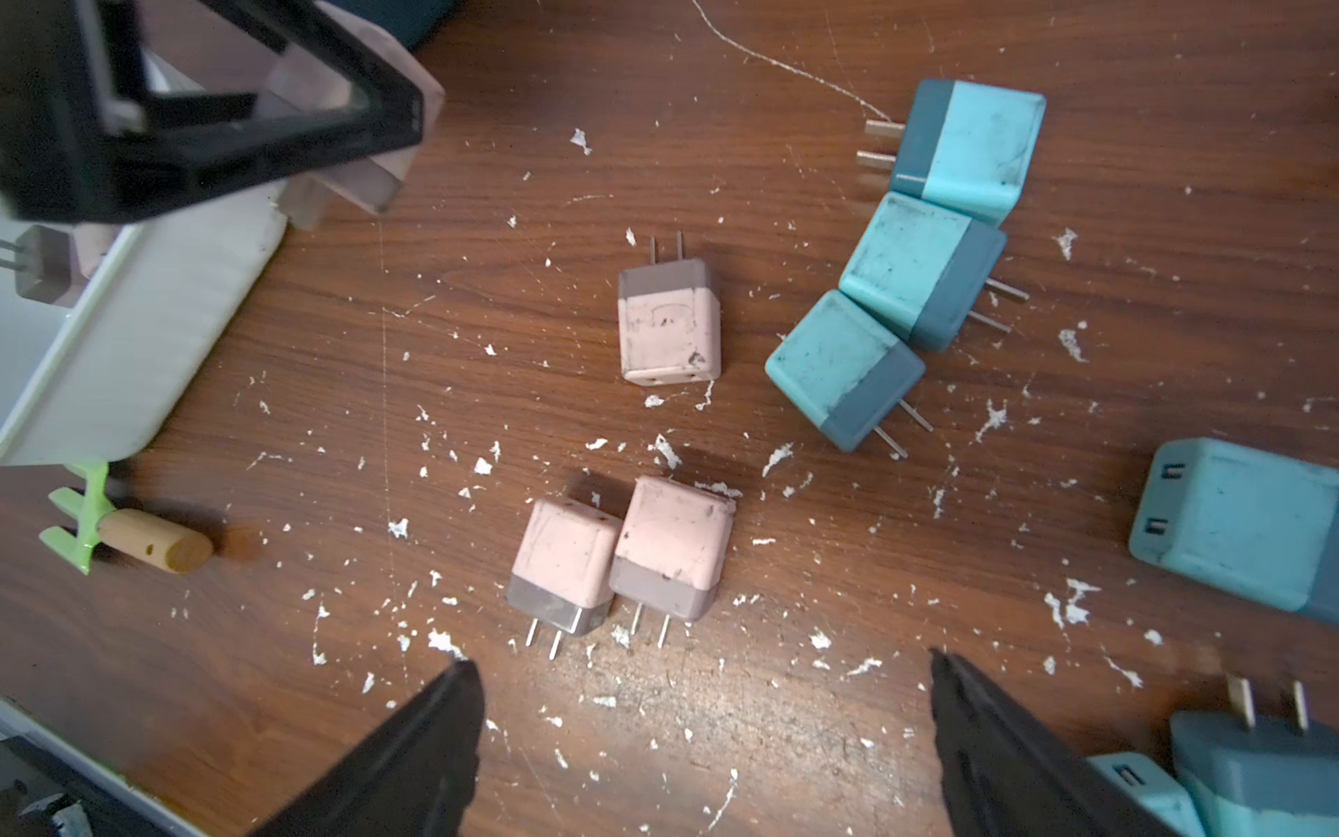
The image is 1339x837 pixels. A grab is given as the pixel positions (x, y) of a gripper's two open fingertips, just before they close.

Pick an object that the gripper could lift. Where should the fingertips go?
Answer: [[665, 622], [695, 460]]

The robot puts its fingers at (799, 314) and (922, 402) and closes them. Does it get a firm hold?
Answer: Yes

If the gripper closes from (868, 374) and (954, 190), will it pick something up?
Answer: No

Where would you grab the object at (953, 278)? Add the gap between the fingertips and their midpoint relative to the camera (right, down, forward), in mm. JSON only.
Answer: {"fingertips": [[833, 248], [993, 324]], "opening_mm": 68, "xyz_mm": [91, -52, 191]}

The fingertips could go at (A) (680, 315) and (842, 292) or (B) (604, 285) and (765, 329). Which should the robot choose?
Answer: B

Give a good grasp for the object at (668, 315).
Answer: [[614, 339], [744, 326]]

